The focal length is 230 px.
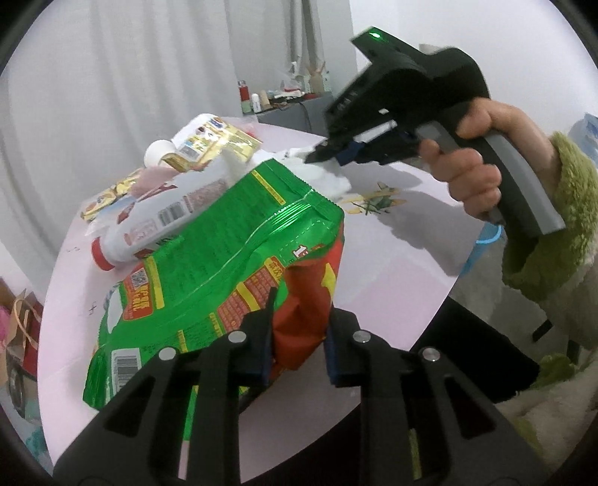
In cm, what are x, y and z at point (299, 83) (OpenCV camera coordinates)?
(1.1, -92.1, 117.5)

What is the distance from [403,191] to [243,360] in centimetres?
23.8

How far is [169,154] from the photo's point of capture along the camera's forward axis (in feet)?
0.833

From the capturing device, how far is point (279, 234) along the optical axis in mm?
152

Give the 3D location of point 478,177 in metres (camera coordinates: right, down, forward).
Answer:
(0.113, -0.037, 0.108)

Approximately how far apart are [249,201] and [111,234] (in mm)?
163

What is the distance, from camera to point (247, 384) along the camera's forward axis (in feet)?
0.207

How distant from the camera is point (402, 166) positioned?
0.938ft

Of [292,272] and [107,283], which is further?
[107,283]

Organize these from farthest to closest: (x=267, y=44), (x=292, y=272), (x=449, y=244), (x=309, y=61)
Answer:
(x=309, y=61) > (x=267, y=44) > (x=449, y=244) > (x=292, y=272)

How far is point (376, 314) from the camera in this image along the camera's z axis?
5.43 inches

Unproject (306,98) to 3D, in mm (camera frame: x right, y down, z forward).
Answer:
(49, -789, 1156)

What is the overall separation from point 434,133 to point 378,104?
0.147 ft

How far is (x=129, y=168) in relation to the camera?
86.1cm

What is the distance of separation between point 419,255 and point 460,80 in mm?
139

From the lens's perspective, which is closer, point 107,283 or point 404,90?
point 404,90

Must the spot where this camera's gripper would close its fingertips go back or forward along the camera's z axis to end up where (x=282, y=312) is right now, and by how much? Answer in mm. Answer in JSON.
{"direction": "back", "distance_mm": 41}

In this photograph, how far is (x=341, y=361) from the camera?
67 millimetres

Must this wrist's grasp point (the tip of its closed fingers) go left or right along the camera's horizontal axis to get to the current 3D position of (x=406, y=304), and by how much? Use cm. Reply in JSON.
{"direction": "right", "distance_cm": 7.3}

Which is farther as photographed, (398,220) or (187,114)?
(187,114)

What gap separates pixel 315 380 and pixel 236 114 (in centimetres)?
123.8

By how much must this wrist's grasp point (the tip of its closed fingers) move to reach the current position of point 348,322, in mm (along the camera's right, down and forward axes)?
(21, 0, -44)

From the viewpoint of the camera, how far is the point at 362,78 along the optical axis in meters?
0.128

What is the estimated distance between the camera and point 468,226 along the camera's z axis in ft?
0.599

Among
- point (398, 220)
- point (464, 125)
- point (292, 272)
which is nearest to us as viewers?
point (292, 272)

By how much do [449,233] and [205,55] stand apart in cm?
120.2

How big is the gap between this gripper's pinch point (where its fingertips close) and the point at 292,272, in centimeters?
4.6
